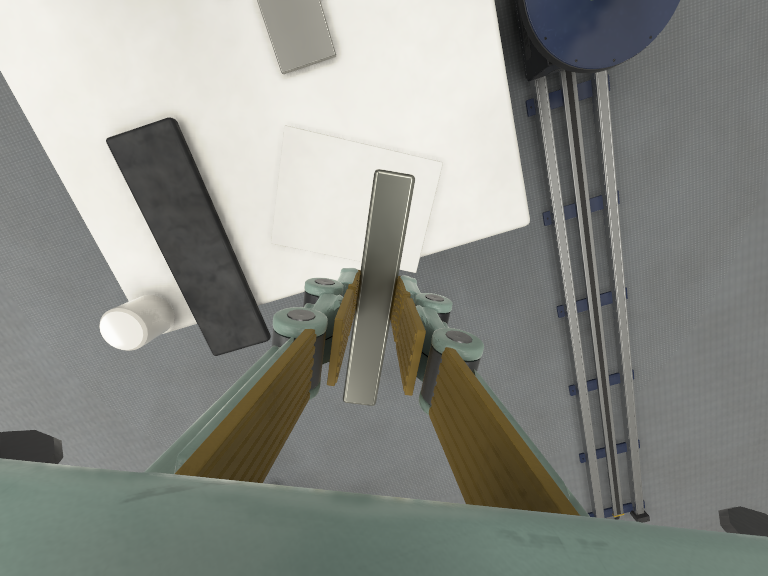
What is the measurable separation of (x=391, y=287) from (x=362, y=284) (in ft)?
0.07

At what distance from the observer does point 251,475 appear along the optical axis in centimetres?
8.0

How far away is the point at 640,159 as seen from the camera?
131.2 centimetres

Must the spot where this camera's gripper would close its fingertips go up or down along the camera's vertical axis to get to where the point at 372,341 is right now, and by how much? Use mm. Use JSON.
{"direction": "down", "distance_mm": 27}

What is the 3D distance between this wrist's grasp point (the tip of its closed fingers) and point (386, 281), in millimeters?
21

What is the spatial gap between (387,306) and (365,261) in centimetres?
3.5

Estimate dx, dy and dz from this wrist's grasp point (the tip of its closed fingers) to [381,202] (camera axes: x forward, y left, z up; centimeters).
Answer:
(-0.3, -0.4, 6.5)

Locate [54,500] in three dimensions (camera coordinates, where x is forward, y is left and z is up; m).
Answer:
(0.025, 0.026, -0.017)

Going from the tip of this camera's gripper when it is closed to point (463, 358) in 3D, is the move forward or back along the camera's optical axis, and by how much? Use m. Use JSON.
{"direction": "back", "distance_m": 0.080}

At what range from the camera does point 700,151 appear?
1310mm

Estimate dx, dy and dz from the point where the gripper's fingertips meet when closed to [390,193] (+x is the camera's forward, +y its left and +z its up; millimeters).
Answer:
(-4, -9, 70)

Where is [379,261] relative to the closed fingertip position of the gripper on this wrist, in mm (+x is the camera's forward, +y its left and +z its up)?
(8, -2, 29)

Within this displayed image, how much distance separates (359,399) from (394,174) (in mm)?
162

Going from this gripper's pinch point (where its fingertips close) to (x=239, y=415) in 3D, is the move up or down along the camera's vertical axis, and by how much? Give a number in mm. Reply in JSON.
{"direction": "down", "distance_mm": 17}

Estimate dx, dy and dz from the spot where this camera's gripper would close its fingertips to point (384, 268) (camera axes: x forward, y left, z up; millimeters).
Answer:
(10, -6, 24)

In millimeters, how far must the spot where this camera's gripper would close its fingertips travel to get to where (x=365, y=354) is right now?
47

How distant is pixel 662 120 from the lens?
1273 millimetres

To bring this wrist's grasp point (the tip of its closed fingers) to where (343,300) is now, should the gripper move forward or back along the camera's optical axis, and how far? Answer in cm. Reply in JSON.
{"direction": "back", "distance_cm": 4.8}

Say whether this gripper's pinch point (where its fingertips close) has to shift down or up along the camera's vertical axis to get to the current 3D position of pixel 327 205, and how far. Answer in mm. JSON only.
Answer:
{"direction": "up", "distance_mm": 171}

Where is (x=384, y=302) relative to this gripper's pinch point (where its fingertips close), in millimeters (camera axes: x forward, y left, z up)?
(16, -6, 1)
